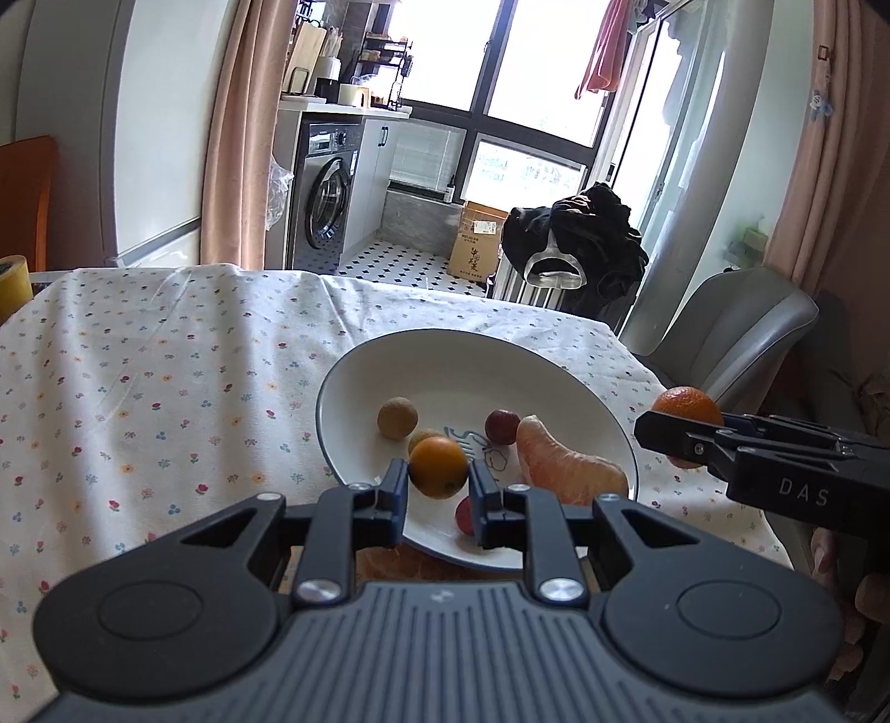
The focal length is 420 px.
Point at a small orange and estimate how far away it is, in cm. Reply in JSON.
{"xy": [437, 462], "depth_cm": 15.0}
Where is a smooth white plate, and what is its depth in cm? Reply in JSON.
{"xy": [455, 377], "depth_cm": 31.4}
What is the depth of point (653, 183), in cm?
128.5
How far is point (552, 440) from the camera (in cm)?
24.3
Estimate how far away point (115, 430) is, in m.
0.204
